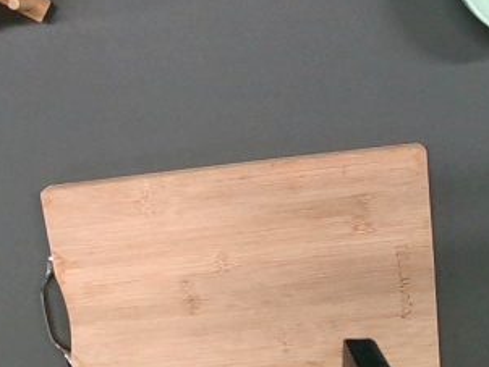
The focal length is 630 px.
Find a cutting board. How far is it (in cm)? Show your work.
Pixel: (219, 283)
Opposite edges: (66, 309), (433, 272)
Size in the image = sqrt((433 - 66)^2 + (309 - 272)^2) = 369 px
Real size: about 32.4 cm
Distance = focal length * real size / size in the image = 630 * 32.4 / 369 = 55.3 cm
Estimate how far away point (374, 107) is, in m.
0.528
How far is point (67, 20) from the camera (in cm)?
52.7
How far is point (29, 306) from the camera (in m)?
0.577
